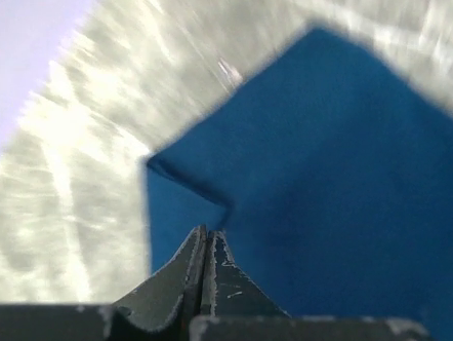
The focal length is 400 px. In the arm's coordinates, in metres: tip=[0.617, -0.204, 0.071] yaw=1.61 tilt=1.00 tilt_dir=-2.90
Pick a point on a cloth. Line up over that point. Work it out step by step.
Cloth: pixel (357, 201)
Spot straight below the gripper: (242, 236)
Offset right in the image ≈ 0.053 m
Offset up in the image ≈ 0.016 m
Image right, in the arm's axes = (cos(yaw), sin(yaw)) = (cos(1.61), sin(1.61)) = (-0.039, 0.999)
Image up, in the arm's axes = (-sin(yaw), cos(yaw)) = (-0.999, -0.039)
Move = offset right * image right + offset up * image up = 0.053 * (-0.039, 0.999) + 0.016 * (-0.999, -0.039) = (-0.018, 0.052) m
Target = tip + move = (0.617, -0.204) + (-0.018, 0.052) = (0.599, -0.152) m
Length of the move = sqrt((-0.018)^2 + 0.052^2) = 0.055 m
Lined up already (within 0.02 m)? 0.055 >= 0.02, so no
